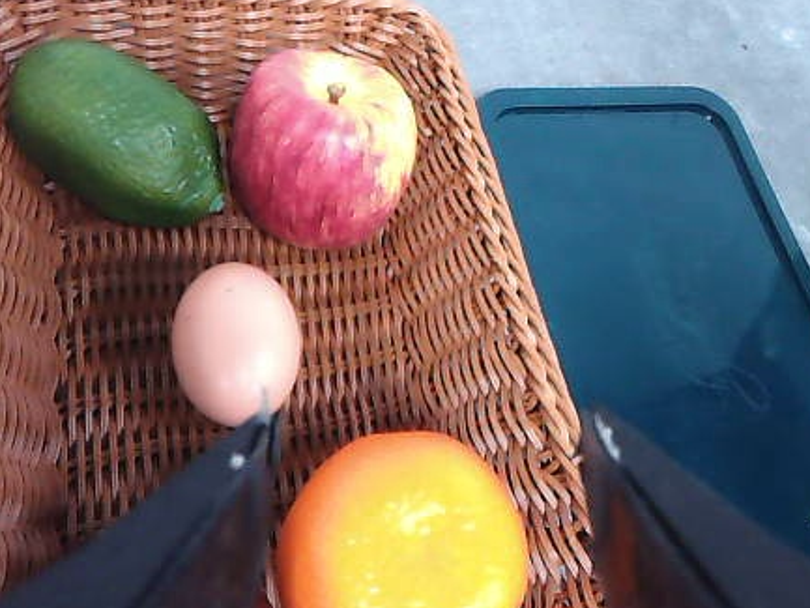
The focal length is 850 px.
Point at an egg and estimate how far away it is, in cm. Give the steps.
Pixel: (234, 341)
Endpoints: (175, 365), (297, 317)
Apparent size = sqrt((297 - 175)**2 + (365 - 317)**2) = 131 px
Actual size ~ 4.3 cm
Depth = focal length * actual size / apparent size = 850 * 4.3 / 131 = 27.9 cm
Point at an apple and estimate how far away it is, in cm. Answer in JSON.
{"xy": [322, 144], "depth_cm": 29.9}
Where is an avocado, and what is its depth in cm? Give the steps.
Pixel: (115, 133)
Endpoints: (76, 192), (161, 77)
Apparent size = sqrt((161 - 76)**2 + (192 - 77)**2) = 143 px
Actual size ~ 5.1 cm
Depth = focal length * actual size / apparent size = 850 * 5.1 / 143 = 30.3 cm
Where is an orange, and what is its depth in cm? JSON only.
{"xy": [403, 554], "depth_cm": 24.6}
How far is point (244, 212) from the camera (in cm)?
34.1
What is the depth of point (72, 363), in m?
0.30
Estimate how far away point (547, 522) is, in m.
0.29
